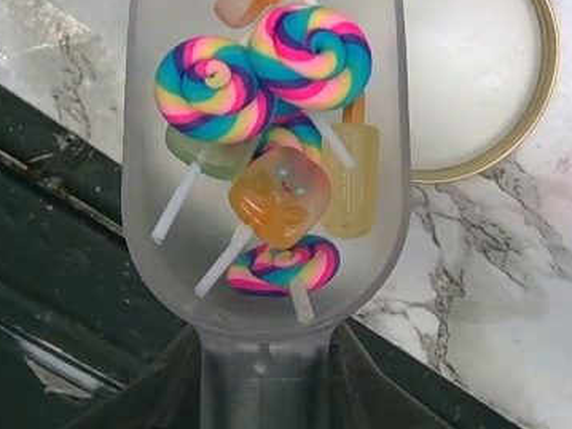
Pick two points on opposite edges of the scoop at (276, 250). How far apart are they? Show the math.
Real size: about 5.4 cm
Opposite edges: (131, 250), (399, 250)
Size in pixels = 399 - 131 = 268 px
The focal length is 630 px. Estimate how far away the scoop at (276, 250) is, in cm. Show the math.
Depth = focal length * real size / size in pixels = 630 * 5.4 / 268 = 12.7 cm
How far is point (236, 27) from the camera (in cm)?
13.5
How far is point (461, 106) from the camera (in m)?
0.237
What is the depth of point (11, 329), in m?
0.272
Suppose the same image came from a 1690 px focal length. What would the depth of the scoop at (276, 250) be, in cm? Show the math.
Depth = focal length * real size / size in pixels = 1690 * 5.4 / 268 = 34.1 cm
